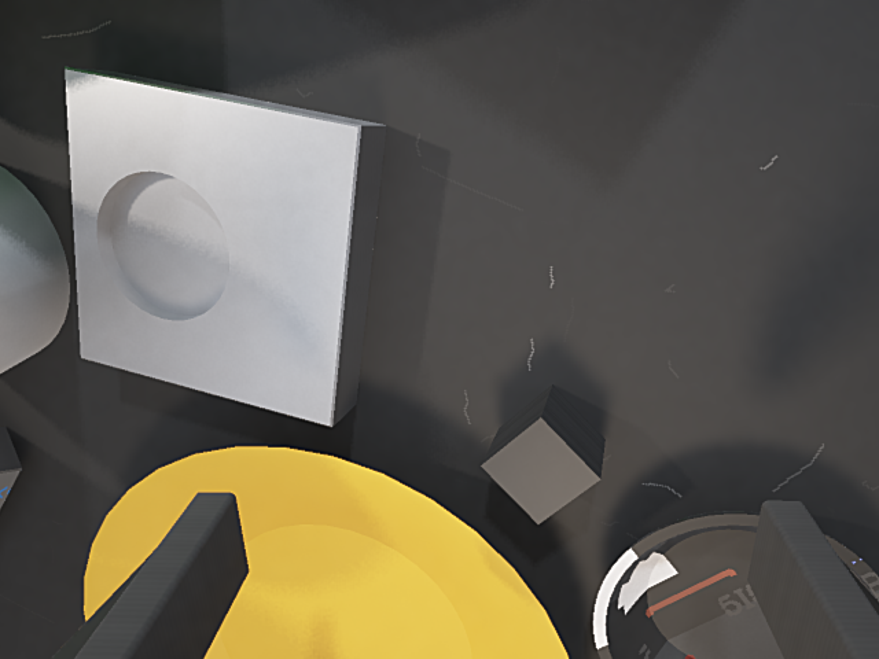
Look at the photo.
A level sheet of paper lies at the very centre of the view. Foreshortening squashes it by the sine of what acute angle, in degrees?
65

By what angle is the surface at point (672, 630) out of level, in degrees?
0

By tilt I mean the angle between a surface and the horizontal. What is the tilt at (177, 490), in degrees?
27

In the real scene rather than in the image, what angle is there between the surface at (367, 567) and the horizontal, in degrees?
0

